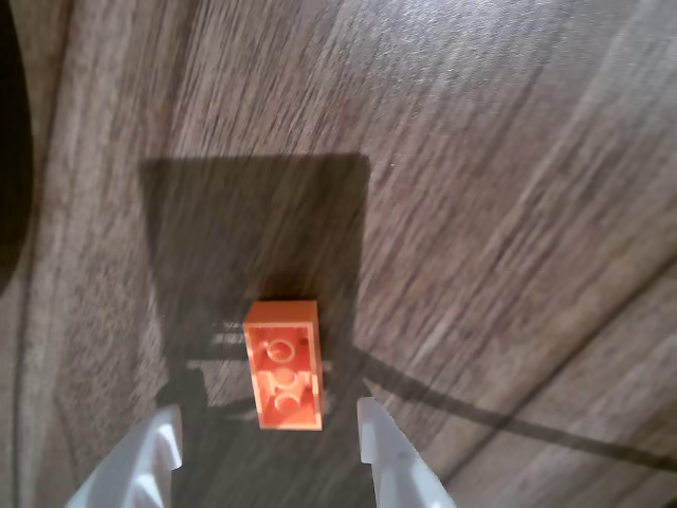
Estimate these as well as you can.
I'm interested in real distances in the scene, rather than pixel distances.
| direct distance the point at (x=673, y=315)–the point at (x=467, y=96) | 8.1 cm |
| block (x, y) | (x=282, y=363) |
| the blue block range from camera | Blue block not found |
